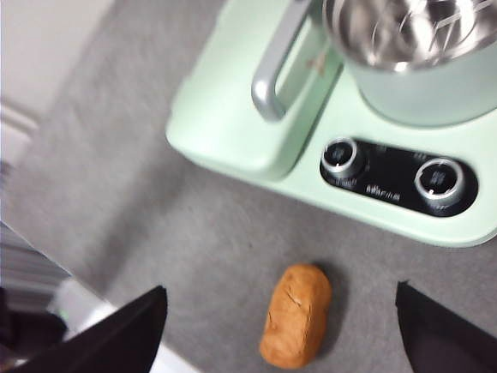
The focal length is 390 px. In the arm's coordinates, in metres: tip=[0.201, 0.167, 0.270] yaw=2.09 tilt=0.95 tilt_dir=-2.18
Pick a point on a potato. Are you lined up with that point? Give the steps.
Potato: pixel (294, 330)
Where the gripper would land if it went straight down: (438, 358)
Error right in the picture ≈ -0.103 m
Error up in the picture ≈ 0.021 m
Picture right, in the arm's axes = (cos(yaw), sin(yaw)) = (cos(2.09), sin(2.09)) = (-0.496, 0.868)
Picture up, in the arm's axes = (-sin(yaw), cos(yaw)) = (-0.868, -0.496)
Move = error right × picture right + error up × picture up = -0.103 × (-0.496, 0.868) + 0.021 × (-0.868, -0.496) = (0.033, -0.100) m
New position = tip + move = (0.201, 0.167) + (0.033, -0.100) = (0.234, 0.067) m
Length of the move = √(0.033² + (-0.100)²) = 0.105 m
Lined up (within 0.02 m)? 0.105 ≥ 0.02, so no
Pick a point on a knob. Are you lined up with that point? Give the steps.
Knob: pixel (440, 177)
Where the gripper would land if it went straight down: (438, 358)
Error right in the picture ≈ 0.036 m
Error up in the picture ≈ 0.118 m
Picture right, in the arm's axes = (cos(yaw), sin(yaw)) = (cos(2.09), sin(2.09)) = (-0.496, 0.868)
Picture up, in the arm's axes = (-sin(yaw), cos(yaw)) = (-0.868, -0.496)
Move = error right × picture right + error up × picture up = 0.036 × (-0.496, 0.868) + 0.118 × (-0.868, -0.496) = (-0.120, -0.027) m
New position = tip + move = (0.201, 0.167) + (-0.120, -0.027) = (0.081, 0.140) m
Length of the move = √((-0.120)² + (-0.027)²) = 0.123 m
Lined up (within 0.02 m)? 0.123 ≥ 0.02, so no
